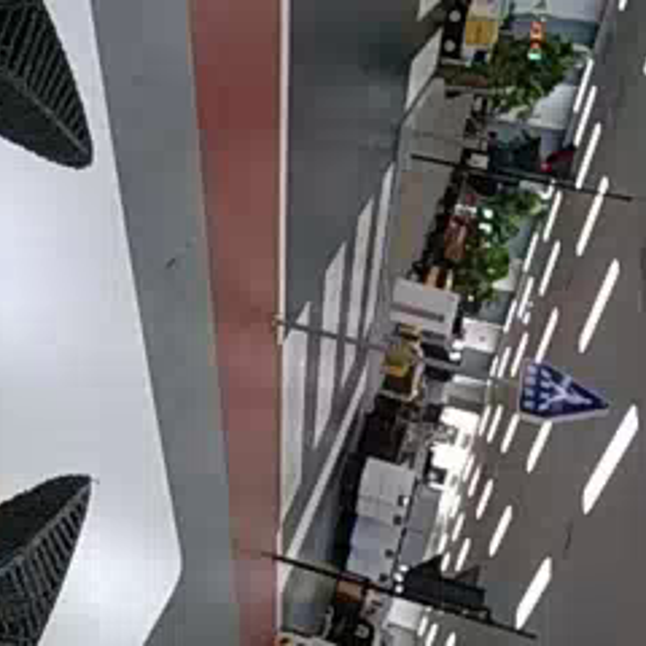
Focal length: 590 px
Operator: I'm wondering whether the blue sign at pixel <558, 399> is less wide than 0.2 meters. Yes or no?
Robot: no
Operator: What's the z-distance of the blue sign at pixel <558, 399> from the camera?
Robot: 3.21 meters
